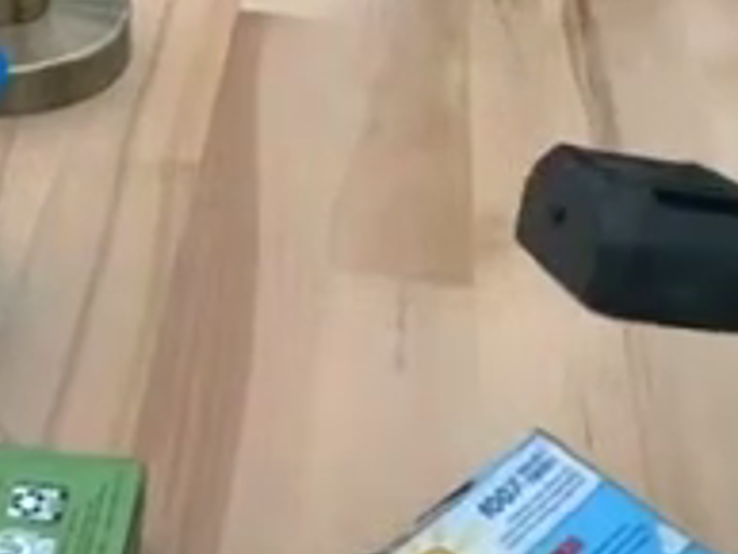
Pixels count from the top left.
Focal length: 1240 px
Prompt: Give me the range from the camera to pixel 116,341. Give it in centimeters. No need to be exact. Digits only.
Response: 35

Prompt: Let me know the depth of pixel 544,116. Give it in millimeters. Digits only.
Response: 470

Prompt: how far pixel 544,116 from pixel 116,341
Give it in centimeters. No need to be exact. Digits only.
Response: 20

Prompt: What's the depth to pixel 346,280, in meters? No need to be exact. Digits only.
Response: 0.39

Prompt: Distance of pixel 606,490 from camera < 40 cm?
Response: Yes

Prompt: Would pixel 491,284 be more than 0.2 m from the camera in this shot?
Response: Yes

